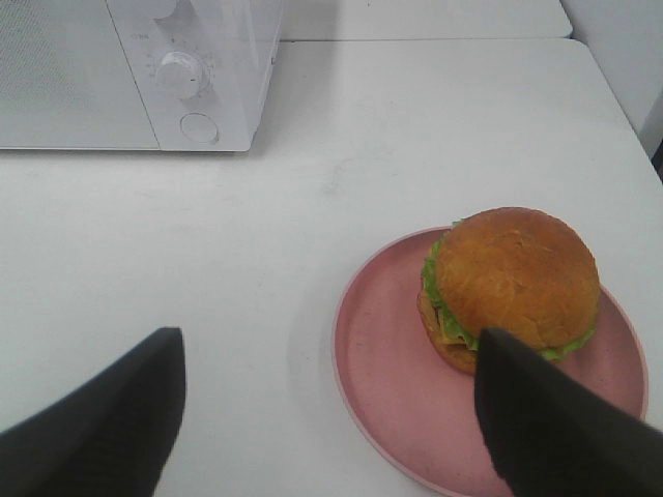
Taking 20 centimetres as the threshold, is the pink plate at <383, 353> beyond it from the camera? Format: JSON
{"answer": true}
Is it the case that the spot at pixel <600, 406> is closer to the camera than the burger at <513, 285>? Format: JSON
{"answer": true}
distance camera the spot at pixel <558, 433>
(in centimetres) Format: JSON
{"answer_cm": 8.5}
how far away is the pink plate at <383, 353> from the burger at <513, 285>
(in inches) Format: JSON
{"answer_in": 4.5}
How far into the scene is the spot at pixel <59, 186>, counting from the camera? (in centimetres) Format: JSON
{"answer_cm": 52.7}
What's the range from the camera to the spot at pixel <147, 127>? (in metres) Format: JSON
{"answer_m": 0.513}
